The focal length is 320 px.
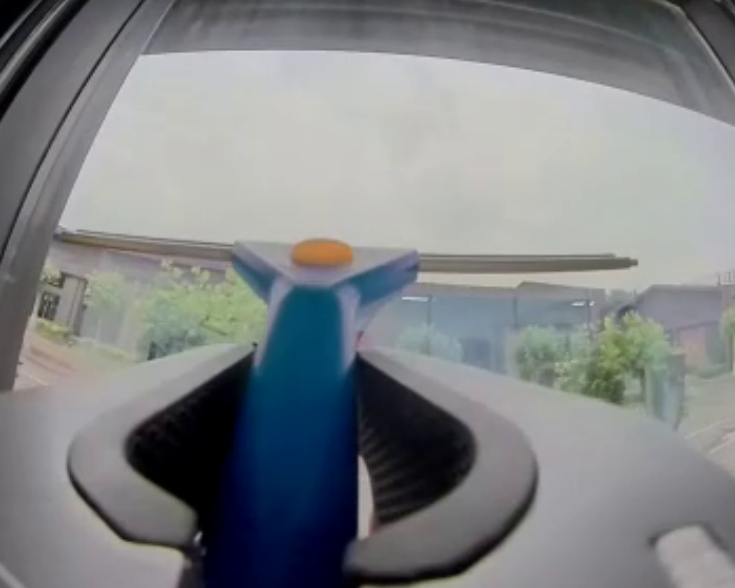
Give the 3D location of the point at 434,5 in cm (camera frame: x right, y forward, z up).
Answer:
(8.7, 24.6, 29.2)

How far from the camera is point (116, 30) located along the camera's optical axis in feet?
0.583

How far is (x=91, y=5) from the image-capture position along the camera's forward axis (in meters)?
0.136

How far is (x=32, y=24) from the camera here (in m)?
0.098

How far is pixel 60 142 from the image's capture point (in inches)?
6.77

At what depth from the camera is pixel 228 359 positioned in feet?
0.293

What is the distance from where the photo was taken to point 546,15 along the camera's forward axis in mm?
254

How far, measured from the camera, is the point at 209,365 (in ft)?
0.274

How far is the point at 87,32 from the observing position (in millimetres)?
147

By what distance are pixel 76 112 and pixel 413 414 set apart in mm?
336

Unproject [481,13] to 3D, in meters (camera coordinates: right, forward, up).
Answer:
(0.137, 0.249, 0.282)

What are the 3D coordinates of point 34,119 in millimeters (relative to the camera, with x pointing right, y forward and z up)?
(-258, 138, 117)

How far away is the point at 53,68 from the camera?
5.26 inches
